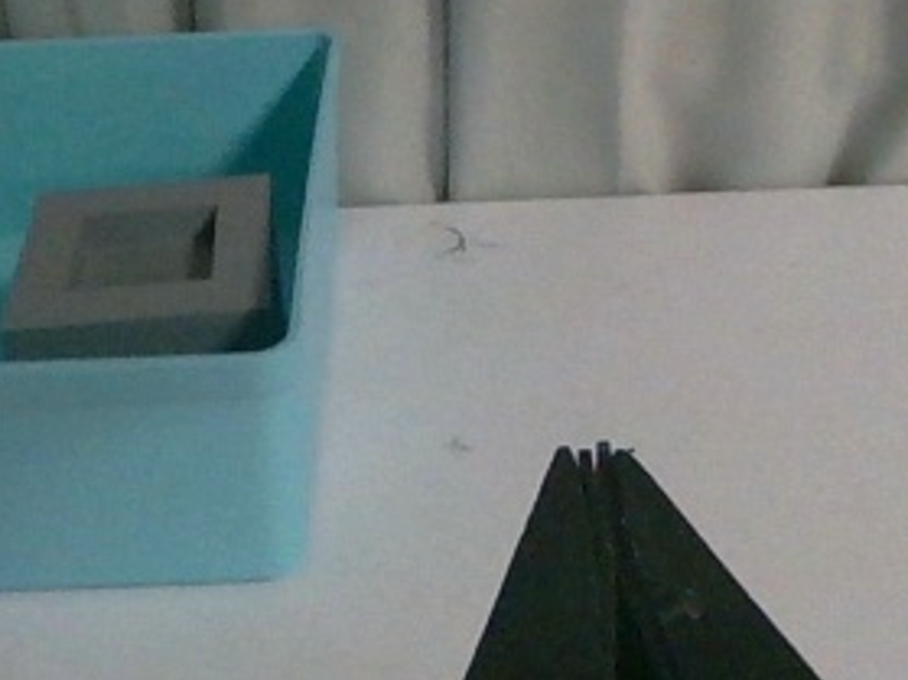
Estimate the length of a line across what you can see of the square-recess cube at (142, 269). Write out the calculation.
Physical span ≈ 8.9 cm
Endpoints: (16, 278), (272, 261)
Span in pixels = √((272 − 16)² + (278 − 261)²) = 257 px
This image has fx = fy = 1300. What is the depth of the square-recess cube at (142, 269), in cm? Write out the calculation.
Depth = focal length × physical span ÷ span in pixels = 1300 × 8.9 ÷ 257 = 45.0 cm
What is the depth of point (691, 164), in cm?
65.0
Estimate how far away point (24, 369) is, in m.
0.380
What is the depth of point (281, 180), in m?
0.611
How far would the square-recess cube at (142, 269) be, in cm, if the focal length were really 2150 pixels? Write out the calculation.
Depth = focal length × physical span ÷ span in pixels = 2150 × 8.9 ÷ 257 = 74.5 cm
